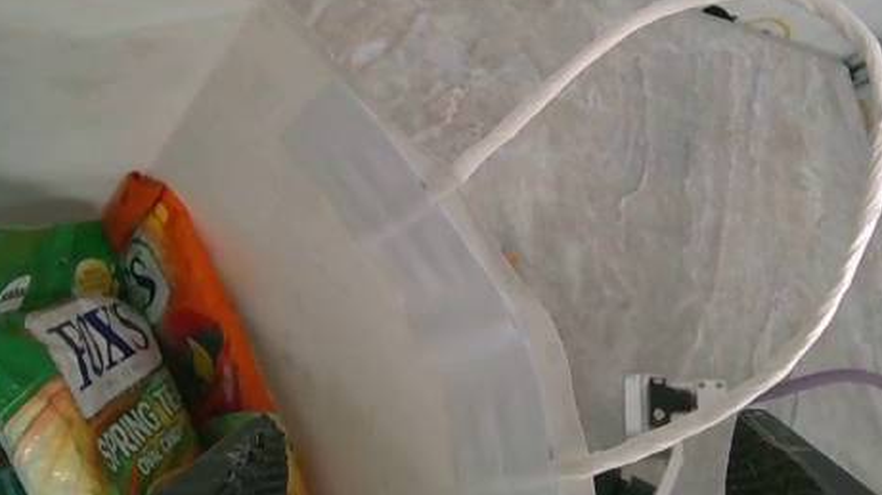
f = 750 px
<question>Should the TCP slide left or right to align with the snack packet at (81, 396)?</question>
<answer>Left.</answer>
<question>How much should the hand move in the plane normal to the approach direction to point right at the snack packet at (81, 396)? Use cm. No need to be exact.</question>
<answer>11 centimetres to the left, then 6 centimetres down.</answer>
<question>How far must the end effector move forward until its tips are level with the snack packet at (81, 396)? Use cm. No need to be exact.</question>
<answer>8 centimetres.</answer>
